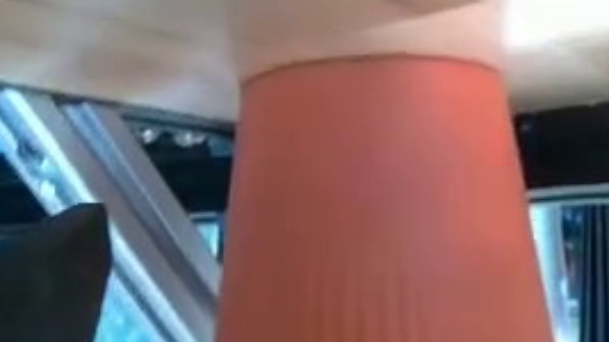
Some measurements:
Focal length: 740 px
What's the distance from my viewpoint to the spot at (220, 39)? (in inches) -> It's about 5.3 in away.
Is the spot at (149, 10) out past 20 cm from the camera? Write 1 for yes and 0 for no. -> 0
